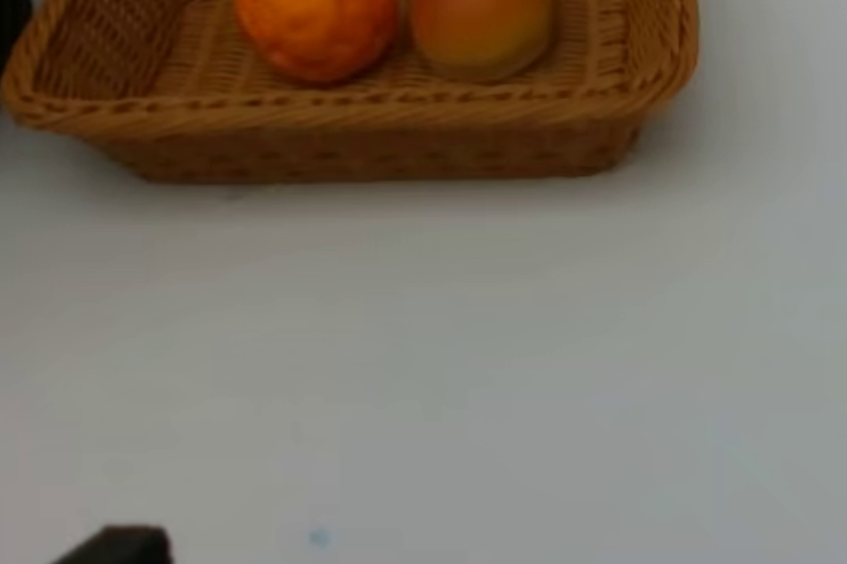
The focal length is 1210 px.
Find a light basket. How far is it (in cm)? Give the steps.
Position in the image: (356, 141)
Edges: (20, 39), (698, 11)
Apparent span = sqrt((698 - 20)^2 + (39 - 11)^2) = 679 px
Actual span: about 30.1 cm
Depth = focal length * actual span / apparent span = 1210 * 30.1 / 679 = 53.6 cm
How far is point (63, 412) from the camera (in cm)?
48.8
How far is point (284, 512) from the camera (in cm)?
44.8
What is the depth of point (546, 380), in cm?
48.2
